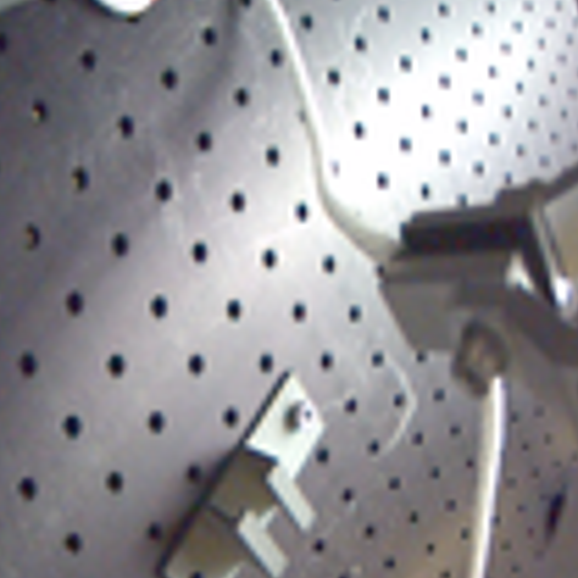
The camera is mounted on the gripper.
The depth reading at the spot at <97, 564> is twenty-one centimetres.
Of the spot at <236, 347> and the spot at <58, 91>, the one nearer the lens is the spot at <58, 91>.
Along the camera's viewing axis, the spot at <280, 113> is twenty-six centimetres out.
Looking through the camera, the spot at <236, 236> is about twenty-five centimetres away.
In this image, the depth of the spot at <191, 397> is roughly twenty-four centimetres.
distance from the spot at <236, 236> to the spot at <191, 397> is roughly five centimetres
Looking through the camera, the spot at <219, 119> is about twenty-four centimetres away.
